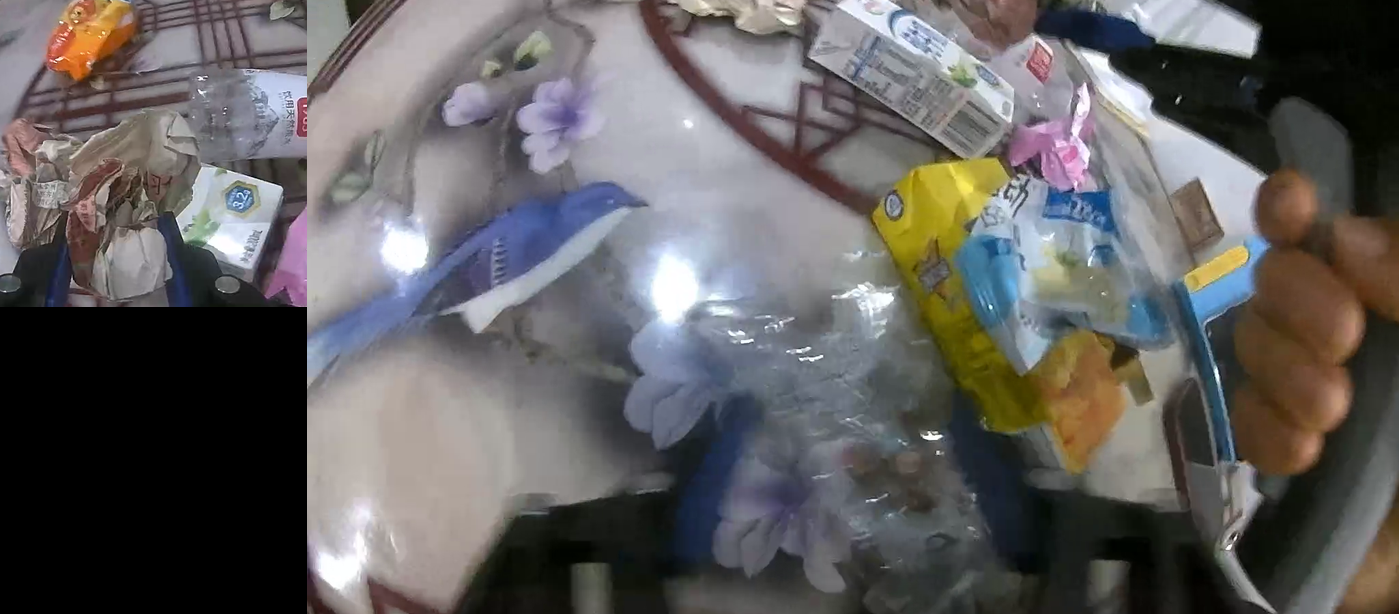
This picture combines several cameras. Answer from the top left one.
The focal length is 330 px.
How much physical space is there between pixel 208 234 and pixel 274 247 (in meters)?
0.06

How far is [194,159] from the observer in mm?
136

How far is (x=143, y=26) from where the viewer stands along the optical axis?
353 millimetres

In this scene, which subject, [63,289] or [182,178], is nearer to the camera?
[63,289]

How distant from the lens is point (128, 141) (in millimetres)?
125

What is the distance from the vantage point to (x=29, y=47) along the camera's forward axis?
0.40 meters

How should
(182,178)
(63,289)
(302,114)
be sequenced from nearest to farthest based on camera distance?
1. (63,289)
2. (182,178)
3. (302,114)

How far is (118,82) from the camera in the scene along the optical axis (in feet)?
1.03

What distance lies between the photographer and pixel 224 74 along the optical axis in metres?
0.20

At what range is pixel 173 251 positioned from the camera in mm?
98

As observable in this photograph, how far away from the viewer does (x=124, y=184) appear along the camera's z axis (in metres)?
0.12

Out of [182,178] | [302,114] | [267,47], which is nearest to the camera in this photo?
[182,178]

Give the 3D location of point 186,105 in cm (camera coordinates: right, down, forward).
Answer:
(2.8, -4.0, 27.8)

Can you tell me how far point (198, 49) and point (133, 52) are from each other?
6.9cm

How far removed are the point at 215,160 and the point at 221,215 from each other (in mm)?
37

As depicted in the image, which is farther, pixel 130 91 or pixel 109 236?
pixel 130 91

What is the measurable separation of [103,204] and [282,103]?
0.12 metres

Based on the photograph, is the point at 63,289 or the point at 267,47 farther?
the point at 267,47

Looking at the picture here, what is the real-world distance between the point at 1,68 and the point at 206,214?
346mm

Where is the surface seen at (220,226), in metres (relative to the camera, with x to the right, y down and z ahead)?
(0.037, 0.040, 0.177)

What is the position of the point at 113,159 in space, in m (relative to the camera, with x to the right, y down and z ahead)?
(-0.015, 0.002, 0.121)

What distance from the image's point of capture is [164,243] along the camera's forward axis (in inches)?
4.04

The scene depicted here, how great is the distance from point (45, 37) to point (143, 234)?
37.4cm
